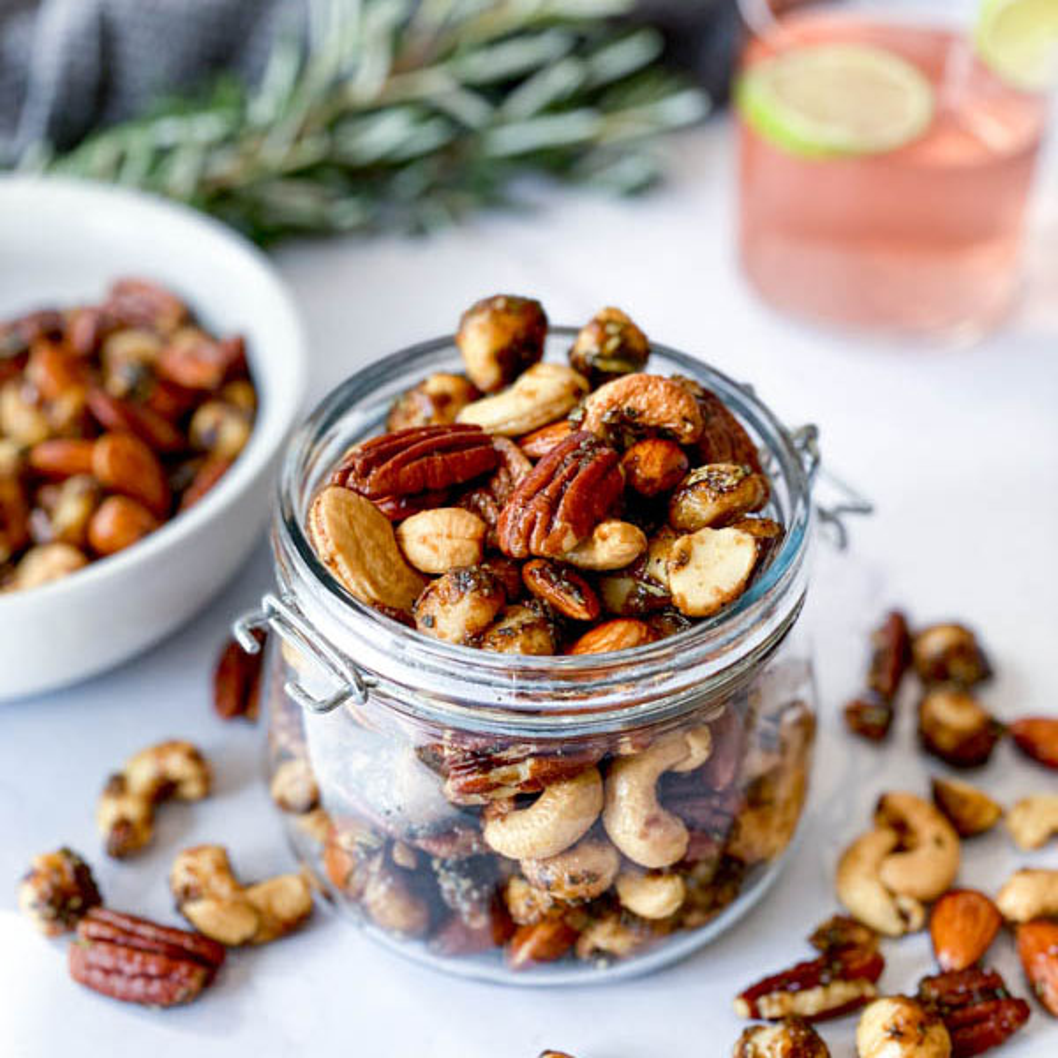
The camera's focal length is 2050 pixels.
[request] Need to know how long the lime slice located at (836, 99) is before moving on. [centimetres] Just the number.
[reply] 5.2
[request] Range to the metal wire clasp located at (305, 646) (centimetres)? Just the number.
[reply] 37.2
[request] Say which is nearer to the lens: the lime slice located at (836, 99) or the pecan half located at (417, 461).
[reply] pecan half
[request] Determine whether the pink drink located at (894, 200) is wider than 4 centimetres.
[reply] Yes.
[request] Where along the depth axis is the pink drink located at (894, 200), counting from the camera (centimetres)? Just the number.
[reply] 54.6
